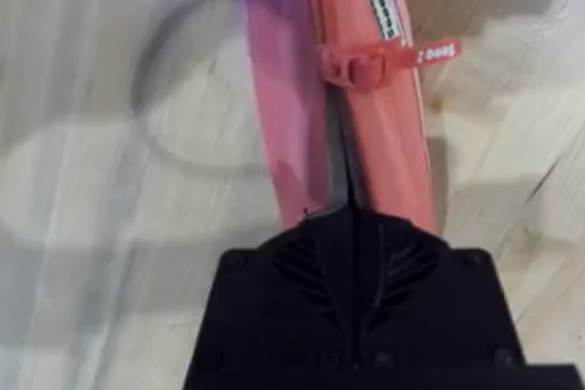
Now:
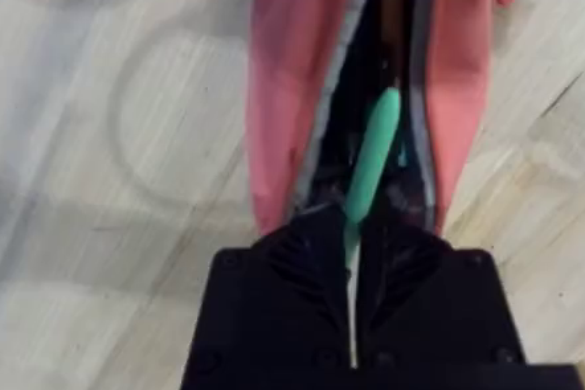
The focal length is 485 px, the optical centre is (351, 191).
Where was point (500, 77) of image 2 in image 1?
[487, 169]
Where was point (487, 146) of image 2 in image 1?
[486, 225]
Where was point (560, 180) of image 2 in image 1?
[559, 244]
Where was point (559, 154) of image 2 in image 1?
[554, 223]
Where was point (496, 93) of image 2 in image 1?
[486, 182]
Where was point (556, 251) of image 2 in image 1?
[568, 302]
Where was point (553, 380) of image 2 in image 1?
on the gripper
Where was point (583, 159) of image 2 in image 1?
[577, 224]
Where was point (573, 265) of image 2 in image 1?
out of view
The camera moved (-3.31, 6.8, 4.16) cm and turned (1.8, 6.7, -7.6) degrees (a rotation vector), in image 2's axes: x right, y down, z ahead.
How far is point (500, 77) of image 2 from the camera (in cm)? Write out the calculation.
Same point in image 1: (487, 169)
Lens distortion: small
Corrected for the turn = (487, 169) rotated by (-1.8, -6.7, 7.6) degrees = (428, 199)
Shift in y = 199 - 77 = 122 px
Pixels from centre = 199 - 191 = 8 px
Depth = (focal length · move down - pixels from centre · move ahead) / shift = (485 · 6.8 - 8 · 4.16) / 122 = (3298 - 33.28) / 122 = 3264.72 / 122 = 26.8 cm
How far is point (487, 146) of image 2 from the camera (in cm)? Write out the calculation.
Same point in image 1: (486, 225)
Lens distortion: small
Corrected for the turn = (486, 225) rotated by (-1.8, -6.7, 7.6) degrees = (421, 253)
Shift in y = 253 - 146 = 107 px
Pixels from centre = 253 - 191 = 62 px
Depth = (focal length · move down - pixels from centre · move ahead) / shift = (485 · 6.8 - 62 · 4.16) / 107 = (3298 - 257.92) / 107 = 3040.08 / 107 = 28.4 cm
